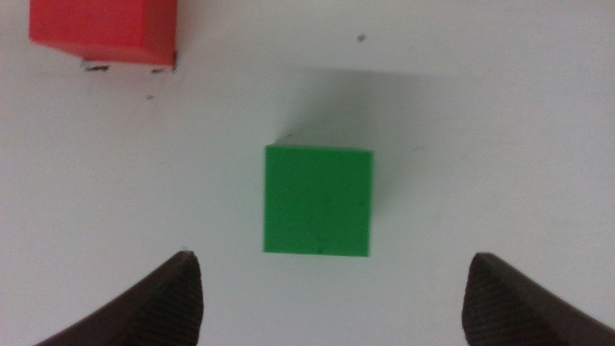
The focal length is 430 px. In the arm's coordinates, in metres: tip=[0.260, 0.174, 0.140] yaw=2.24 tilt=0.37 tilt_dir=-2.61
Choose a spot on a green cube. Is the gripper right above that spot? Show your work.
Green cube: at (319, 200)
Going straight down, the gripper lands at: (312, 249)
Gap right in the image: about 0.003 m
Gap up in the image: about 0.022 m
Image right, in the arm's axes = (cos(yaw), sin(yaw)) = (cos(2.24), sin(2.24)) = (-0.620, 0.784)
Image up, in the arm's axes = (-sin(yaw), cos(yaw)) = (-0.784, -0.620)
Move = gap right * image right + gap up * image up = 0.003 * (-0.620, 0.784) + 0.022 * (-0.784, -0.620) = (-0.019, -0.011) m
Goal = tip + move = (0.260, 0.174) + (-0.019, -0.011) = (0.241, 0.163) m
Length of the move = sqrt((-0.019)^2 + (-0.011)^2) = 0.022 m
Lined up (within 0.02 m)? 0.022 >= 0.02, so no
